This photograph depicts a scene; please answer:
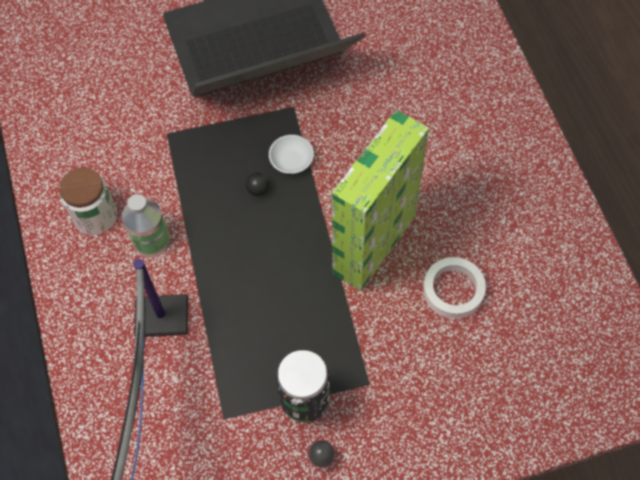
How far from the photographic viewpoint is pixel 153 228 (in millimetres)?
1628

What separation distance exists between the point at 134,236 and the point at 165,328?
0.541 feet

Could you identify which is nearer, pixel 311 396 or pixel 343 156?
pixel 311 396

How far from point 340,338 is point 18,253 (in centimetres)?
111.8

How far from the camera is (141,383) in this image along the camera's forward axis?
144.7 cm

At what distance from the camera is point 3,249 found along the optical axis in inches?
88.78

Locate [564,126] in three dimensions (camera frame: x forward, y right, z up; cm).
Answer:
(261.7, 66.2, 30.7)

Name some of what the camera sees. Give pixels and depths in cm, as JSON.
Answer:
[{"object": "bowl", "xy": [291, 154], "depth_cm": 179.9}, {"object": "jar", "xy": [87, 201], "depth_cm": 163.5}]

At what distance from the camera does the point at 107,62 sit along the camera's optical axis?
190.4 cm

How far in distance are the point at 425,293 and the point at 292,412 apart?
0.314m

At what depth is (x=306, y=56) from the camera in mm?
1738

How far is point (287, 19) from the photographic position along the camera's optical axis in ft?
6.323

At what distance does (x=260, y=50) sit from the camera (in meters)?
1.896

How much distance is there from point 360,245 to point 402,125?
0.198 meters

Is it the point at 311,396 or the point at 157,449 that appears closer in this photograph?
the point at 311,396

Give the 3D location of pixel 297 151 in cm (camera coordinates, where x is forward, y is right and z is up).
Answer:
(180.1, -4.2, 16.5)

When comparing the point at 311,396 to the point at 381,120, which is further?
the point at 381,120

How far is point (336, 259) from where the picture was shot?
1.629m
